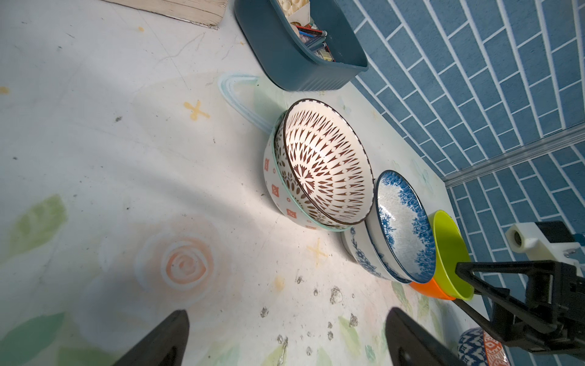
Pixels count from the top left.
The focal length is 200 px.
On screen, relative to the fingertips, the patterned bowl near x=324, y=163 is higher.
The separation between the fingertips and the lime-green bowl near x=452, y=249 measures 0.337 m.
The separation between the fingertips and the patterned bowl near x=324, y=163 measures 0.176 m.
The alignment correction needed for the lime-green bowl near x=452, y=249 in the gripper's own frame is 0.255 m to the right and 0.123 m down.
